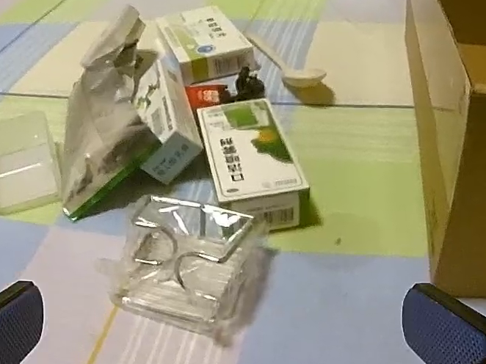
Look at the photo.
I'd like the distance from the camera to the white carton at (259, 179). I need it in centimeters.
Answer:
33.6 cm
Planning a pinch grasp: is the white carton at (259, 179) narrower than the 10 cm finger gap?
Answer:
Yep
